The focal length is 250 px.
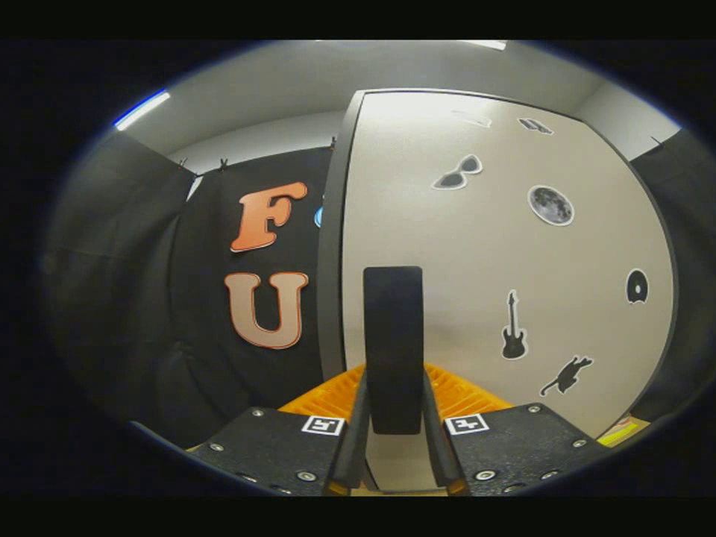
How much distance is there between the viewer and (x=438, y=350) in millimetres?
150

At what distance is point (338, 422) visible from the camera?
71 mm

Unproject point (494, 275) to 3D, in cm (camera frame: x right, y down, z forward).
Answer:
(10.0, 0.6, 15.3)

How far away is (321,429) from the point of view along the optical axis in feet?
0.21

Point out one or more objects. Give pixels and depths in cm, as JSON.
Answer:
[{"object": "handle", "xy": [393, 329], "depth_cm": 11.9}, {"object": "door", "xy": [494, 254], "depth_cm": 15.7}]

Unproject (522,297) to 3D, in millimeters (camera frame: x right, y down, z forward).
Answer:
(121, 24, 145)

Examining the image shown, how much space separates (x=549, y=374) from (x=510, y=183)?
0.19 metres

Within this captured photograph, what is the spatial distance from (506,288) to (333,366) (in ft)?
0.47

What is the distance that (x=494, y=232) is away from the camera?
0.528 ft

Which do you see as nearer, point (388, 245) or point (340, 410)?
point (340, 410)

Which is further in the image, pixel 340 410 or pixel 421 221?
pixel 421 221

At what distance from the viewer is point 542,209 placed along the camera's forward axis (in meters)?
0.16

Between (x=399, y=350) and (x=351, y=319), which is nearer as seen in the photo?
(x=399, y=350)

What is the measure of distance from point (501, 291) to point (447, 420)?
122 millimetres

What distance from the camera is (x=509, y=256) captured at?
0.507 ft

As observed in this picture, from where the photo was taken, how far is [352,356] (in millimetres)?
156

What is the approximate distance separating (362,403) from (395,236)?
0.13 meters

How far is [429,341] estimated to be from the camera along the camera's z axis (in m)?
0.15
